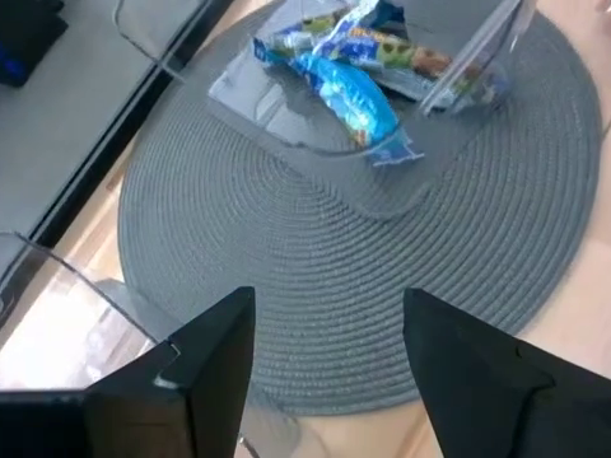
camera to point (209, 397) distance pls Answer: 6.7cm
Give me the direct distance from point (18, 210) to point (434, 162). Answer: 205.0cm
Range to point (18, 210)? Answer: 179.7cm
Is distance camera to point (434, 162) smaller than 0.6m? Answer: yes
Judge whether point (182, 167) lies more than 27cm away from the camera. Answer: yes
